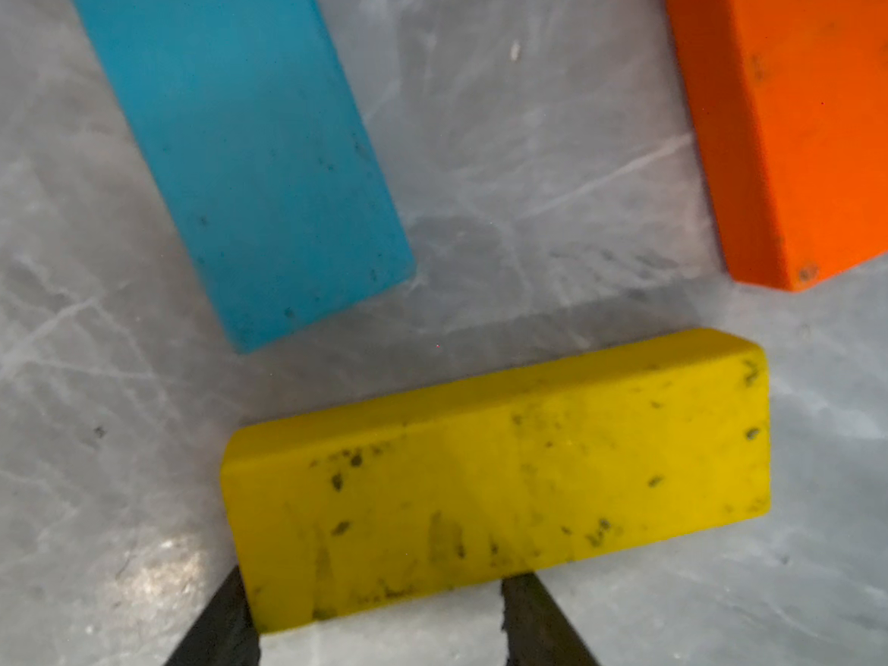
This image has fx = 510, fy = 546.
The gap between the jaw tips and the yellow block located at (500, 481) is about three centimetres.
